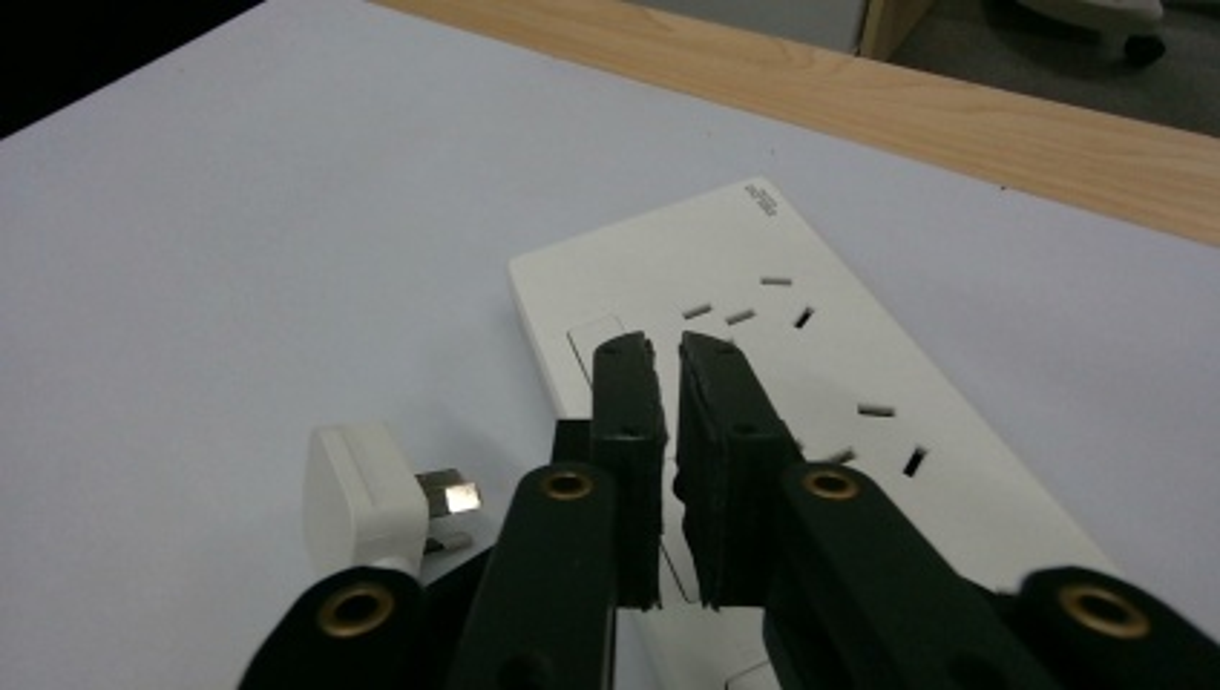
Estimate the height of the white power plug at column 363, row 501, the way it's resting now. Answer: roughly 3.8 centimeters
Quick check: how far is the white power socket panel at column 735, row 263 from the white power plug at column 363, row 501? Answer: roughly 11.0 centimeters
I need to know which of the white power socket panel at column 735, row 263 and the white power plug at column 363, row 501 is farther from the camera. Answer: the white power socket panel
